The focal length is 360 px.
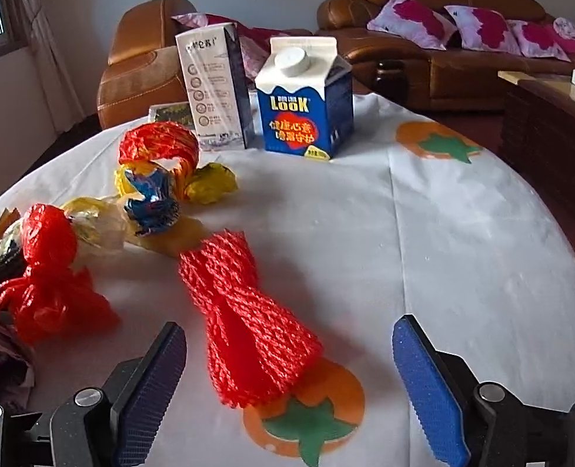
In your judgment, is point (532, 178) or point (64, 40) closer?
point (532, 178)

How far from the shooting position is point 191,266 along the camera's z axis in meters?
0.20

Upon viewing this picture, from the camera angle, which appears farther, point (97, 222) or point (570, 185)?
point (570, 185)

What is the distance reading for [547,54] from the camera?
1.84 meters

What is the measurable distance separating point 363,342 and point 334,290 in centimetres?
4.0

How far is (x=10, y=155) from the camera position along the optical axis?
5.511ft

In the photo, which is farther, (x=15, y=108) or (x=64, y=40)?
(x=64, y=40)

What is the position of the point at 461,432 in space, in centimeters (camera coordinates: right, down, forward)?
(3.7, 4.2, 6.2)

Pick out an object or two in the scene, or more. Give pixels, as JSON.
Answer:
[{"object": "red foam net", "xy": [248, 319]}]

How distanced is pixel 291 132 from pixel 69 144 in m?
2.55

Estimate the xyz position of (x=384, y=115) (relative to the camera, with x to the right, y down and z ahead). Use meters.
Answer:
(0.109, -0.133, 0.383)

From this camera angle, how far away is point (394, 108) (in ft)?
1.28

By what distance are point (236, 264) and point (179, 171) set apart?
0.10 metres

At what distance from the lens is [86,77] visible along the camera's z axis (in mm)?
2300

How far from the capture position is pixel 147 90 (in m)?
1.13

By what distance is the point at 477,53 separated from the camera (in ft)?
5.81

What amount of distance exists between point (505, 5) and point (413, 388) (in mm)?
3136

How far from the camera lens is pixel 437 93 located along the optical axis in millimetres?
1781
